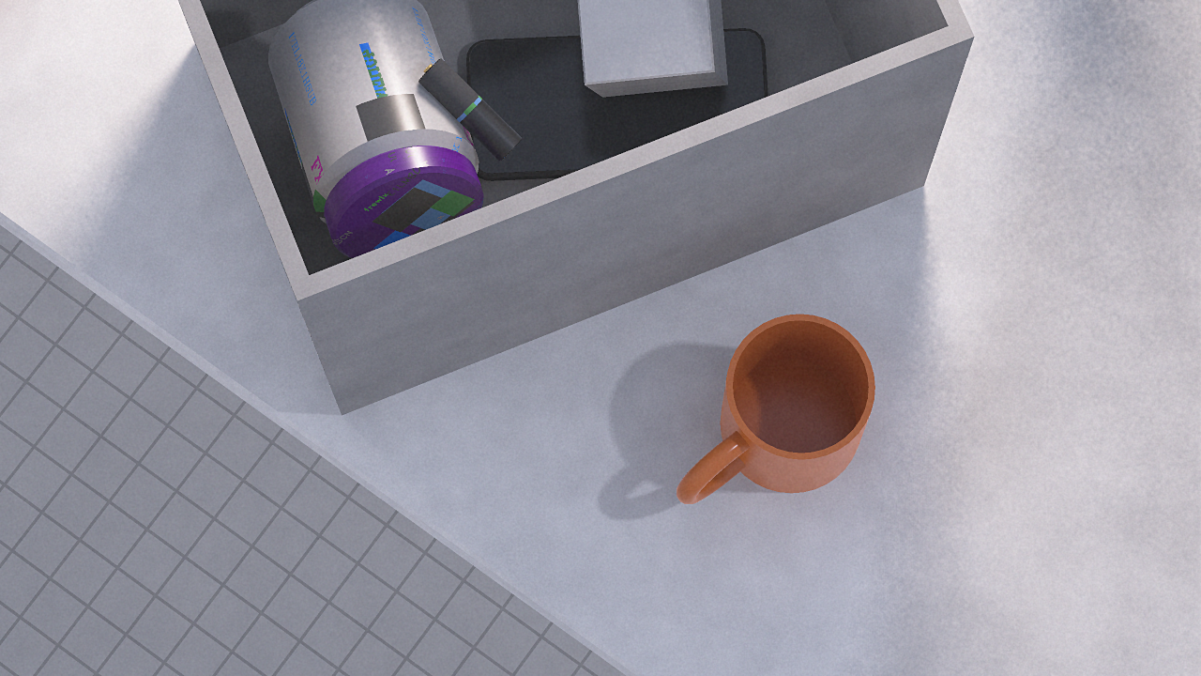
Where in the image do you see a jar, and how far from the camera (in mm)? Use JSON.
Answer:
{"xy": [372, 121], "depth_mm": 1378}

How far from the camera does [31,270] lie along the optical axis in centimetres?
232.0

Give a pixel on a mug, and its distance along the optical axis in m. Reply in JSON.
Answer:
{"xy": [788, 408], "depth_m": 1.509}

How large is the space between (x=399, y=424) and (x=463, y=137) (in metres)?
0.178

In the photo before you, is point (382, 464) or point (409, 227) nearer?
point (409, 227)

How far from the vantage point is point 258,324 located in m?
1.524

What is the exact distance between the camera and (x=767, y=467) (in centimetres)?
145.9

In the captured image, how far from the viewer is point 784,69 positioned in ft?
5.084

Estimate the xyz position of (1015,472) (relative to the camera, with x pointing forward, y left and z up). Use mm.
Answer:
(1506, -195, -63)

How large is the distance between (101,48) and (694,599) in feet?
1.293

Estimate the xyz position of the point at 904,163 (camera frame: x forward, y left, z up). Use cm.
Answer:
(148.2, -14.1, 8.1)

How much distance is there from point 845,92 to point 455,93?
175 mm

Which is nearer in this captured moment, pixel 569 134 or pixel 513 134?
pixel 513 134

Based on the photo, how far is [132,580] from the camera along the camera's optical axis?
2267mm

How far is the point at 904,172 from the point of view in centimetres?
149.8

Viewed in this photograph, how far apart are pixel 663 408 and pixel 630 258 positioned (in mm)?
96

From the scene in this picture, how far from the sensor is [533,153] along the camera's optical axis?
5.025ft

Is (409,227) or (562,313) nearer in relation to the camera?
(409,227)

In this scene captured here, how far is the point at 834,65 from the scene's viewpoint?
155.0 centimetres
